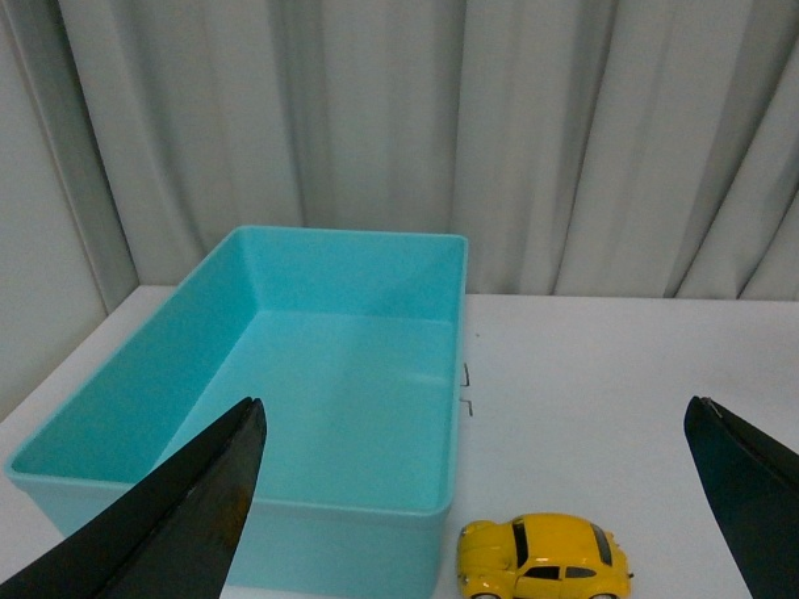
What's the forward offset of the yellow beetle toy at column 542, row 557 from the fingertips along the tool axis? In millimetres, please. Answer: 106 mm.
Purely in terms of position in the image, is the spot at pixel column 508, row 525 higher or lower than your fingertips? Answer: Lower.
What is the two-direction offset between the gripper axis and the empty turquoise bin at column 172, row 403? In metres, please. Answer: 0.207 m left, 0.219 m down.
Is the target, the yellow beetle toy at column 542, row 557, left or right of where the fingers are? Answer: Right.
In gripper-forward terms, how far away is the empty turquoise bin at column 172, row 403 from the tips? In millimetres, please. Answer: 241 mm.
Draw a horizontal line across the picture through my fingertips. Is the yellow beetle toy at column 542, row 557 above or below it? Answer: Below.
